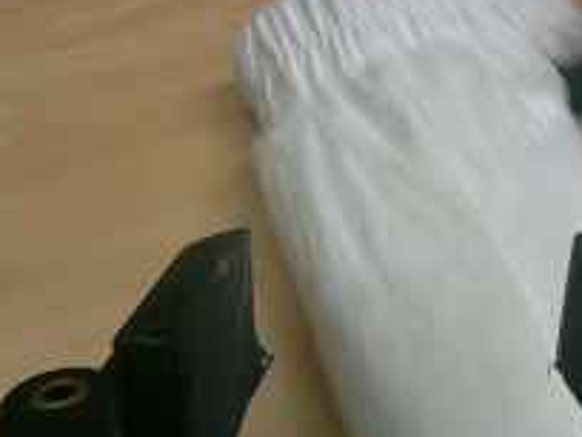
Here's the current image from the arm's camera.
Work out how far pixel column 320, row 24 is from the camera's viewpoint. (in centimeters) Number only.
26.7
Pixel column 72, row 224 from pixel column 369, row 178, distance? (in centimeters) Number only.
10.0
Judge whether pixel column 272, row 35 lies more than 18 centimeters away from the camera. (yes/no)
yes
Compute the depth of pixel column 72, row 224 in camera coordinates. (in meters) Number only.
0.209
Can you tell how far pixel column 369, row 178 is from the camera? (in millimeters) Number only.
217
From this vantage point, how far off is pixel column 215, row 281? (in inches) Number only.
3.4
